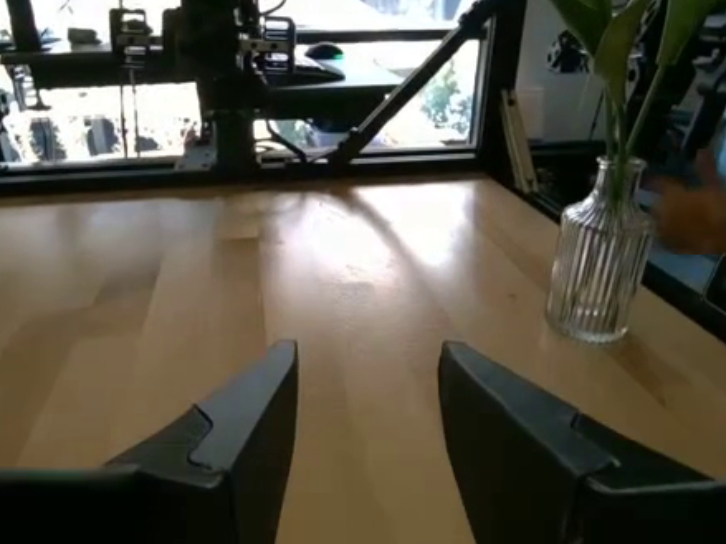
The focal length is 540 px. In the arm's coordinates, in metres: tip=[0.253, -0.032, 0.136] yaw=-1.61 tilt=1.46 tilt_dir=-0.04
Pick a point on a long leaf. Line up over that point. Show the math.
Long leaf: at (586, 22)
Where the gripper would land: below the image
Gap right in the image ≈ 0.115 m
Gap up in the image ≈ 0.194 m
Image right, in the arm's axes = (cos(yaw), sin(yaw)) = (cos(-1.61), sin(-1.61)) = (-0.039, -0.999)
Image up, in the arm's axes = (-sin(yaw), cos(yaw)) = (0.999, -0.039)
Move = gap right × image right + gap up × image up = 0.115 × (-0.039, -0.999) + 0.194 × (0.999, -0.039) = (0.189, -0.122) m
New position = tip + move = (0.253, -0.032) + (0.189, -0.122) = (0.442, -0.154) m
Length of the move = √(0.189² + (-0.122)²) = 0.225 m
Already lined up (within 0.02 m)? 0.225 ≥ 0.02, so no
